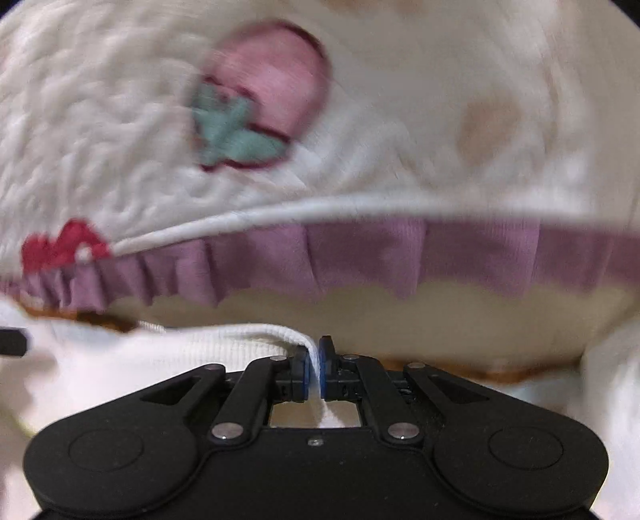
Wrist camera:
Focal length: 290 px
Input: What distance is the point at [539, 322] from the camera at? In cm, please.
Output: 16.6 cm
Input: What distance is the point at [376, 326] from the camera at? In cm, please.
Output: 18.7 cm
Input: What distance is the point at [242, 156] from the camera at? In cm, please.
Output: 12.6 cm
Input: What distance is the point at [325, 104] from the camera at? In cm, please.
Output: 10.7 cm
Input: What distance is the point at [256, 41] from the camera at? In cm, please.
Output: 9.2 cm
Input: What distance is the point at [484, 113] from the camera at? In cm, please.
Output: 9.4 cm
